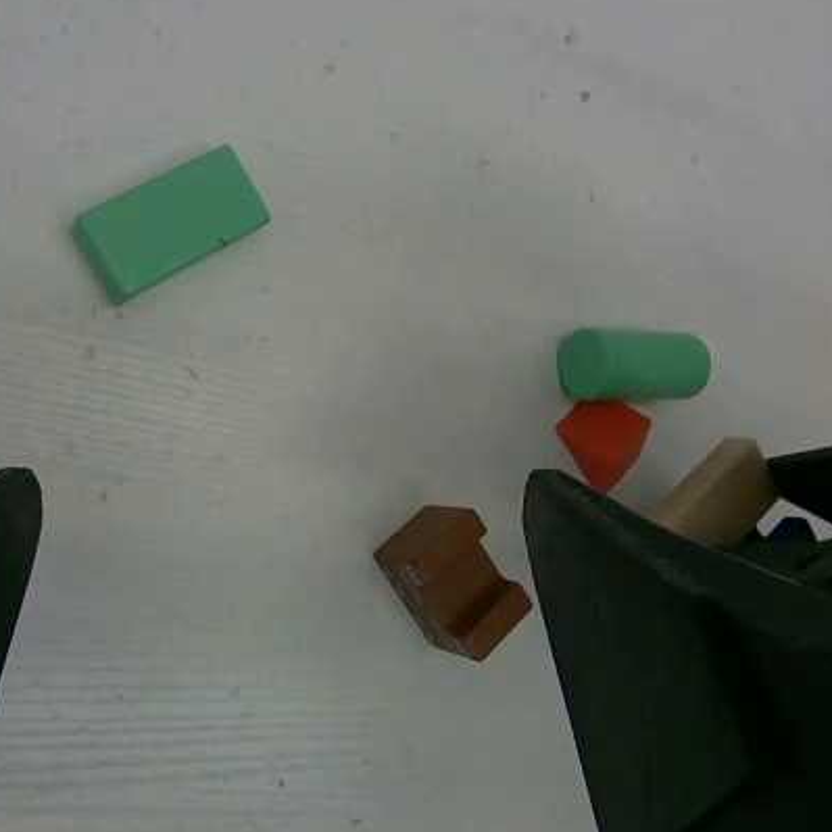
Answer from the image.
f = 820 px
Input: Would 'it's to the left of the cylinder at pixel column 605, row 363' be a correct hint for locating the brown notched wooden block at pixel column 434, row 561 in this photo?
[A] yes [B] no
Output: A
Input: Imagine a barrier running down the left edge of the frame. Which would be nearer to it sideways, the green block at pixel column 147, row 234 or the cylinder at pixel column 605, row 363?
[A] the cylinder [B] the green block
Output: B
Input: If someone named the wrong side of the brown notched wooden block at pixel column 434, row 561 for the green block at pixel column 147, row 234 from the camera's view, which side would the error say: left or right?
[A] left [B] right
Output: B
